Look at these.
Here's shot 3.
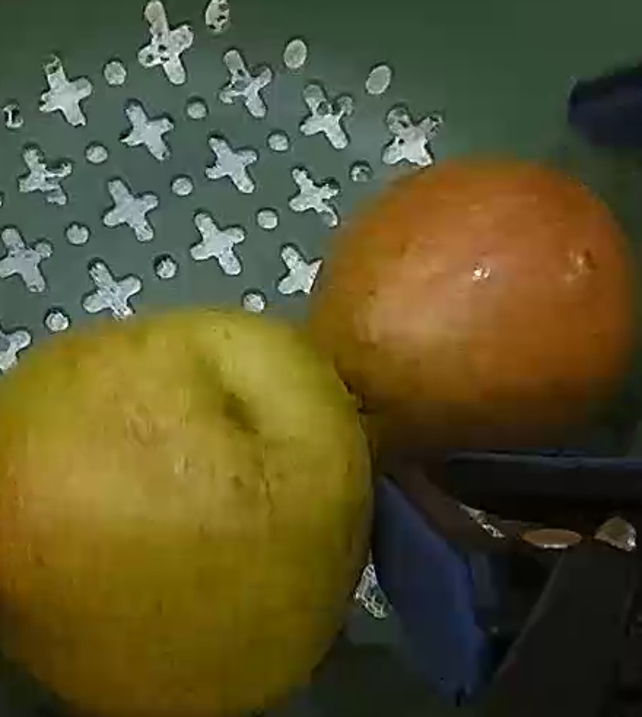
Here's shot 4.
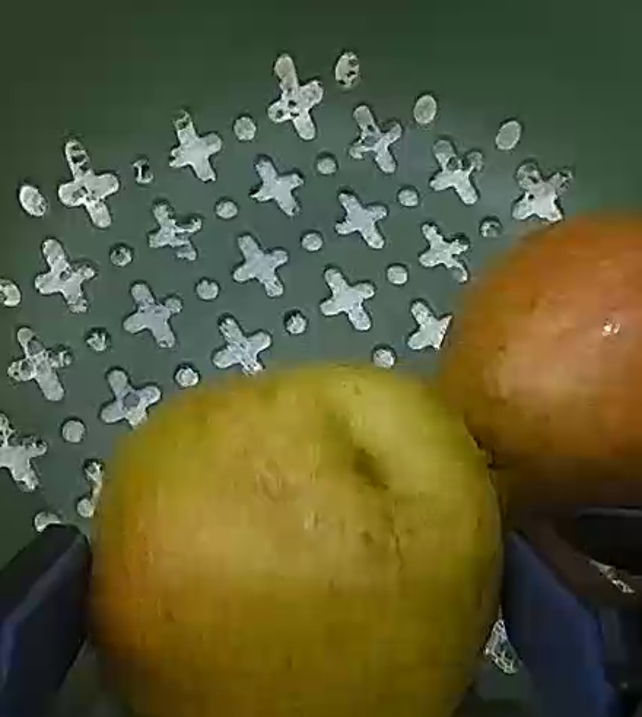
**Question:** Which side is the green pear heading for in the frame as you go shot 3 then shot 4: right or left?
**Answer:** Right.

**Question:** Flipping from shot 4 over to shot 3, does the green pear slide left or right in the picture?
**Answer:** Left.

